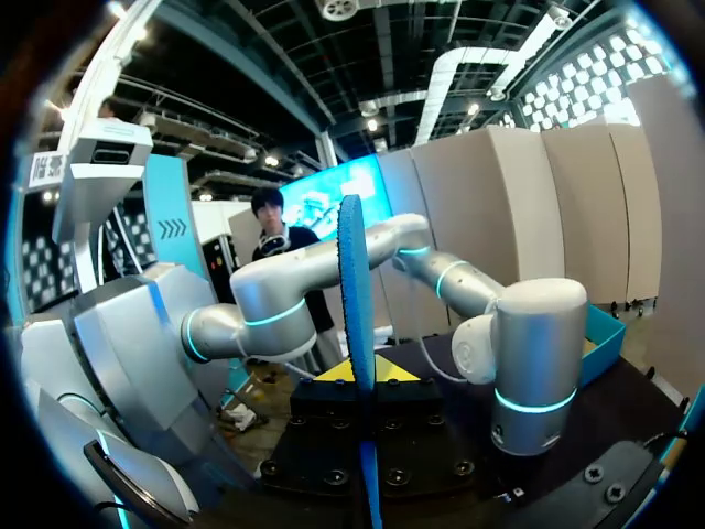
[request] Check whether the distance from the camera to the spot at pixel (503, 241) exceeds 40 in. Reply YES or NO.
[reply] YES
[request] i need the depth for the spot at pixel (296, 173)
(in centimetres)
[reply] 559 cm
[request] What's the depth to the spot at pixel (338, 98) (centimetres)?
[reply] 447 cm
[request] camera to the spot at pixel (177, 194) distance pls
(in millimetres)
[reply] 1763 mm
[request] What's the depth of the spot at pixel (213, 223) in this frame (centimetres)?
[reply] 270 cm
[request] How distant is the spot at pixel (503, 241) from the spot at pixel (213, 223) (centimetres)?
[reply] 346 cm
